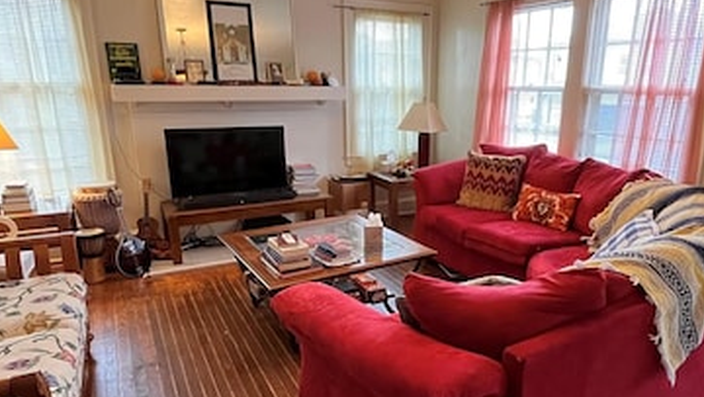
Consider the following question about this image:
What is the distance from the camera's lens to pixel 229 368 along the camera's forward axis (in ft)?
8.21

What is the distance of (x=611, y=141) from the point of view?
11.5ft

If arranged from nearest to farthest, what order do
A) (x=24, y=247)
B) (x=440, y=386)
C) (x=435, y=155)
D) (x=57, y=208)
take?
(x=440, y=386) → (x=24, y=247) → (x=57, y=208) → (x=435, y=155)

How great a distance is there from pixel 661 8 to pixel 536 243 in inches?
68.3

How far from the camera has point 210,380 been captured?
2.41 m

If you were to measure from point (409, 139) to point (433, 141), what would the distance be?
258 millimetres

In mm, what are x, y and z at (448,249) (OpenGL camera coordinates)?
(703, -367, -3405)

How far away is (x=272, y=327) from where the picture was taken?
2907mm

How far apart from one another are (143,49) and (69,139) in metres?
0.90

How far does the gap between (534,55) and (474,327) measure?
351 centimetres

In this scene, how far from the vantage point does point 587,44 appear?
3.57 meters

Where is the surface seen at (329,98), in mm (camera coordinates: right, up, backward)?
(-173, 908, -4659)

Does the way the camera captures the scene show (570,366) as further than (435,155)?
No

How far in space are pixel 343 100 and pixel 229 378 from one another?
3.07m

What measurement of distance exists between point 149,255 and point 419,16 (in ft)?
11.1

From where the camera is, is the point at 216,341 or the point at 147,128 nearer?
the point at 216,341

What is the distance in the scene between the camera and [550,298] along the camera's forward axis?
113cm

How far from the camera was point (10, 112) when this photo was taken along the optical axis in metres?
3.87

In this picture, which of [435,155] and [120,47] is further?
[435,155]

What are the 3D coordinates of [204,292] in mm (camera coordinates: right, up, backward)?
(-988, -657, -3478)

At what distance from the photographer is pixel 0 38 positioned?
3789mm

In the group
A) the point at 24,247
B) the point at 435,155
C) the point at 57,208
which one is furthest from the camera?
the point at 435,155

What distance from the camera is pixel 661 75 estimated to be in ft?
9.96
